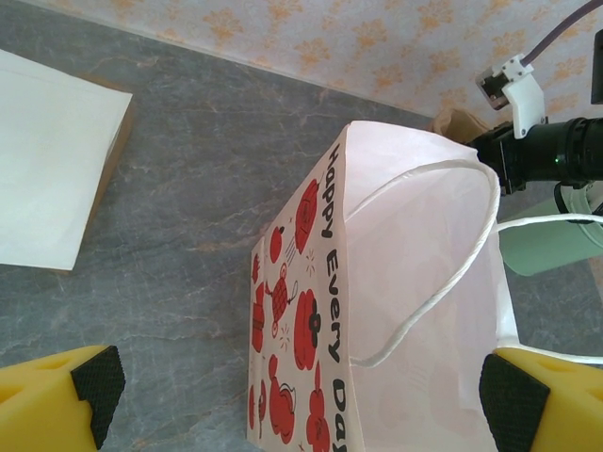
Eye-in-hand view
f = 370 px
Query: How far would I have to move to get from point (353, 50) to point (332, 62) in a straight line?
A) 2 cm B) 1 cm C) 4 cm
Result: C)
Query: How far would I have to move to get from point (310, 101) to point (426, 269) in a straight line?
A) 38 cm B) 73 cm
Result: A)
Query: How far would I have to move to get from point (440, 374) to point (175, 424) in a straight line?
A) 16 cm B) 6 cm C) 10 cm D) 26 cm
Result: D)
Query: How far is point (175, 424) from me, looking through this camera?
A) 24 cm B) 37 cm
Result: B)
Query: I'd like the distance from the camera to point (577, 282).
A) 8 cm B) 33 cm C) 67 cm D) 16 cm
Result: C)
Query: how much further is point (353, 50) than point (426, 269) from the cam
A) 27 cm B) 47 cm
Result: A)
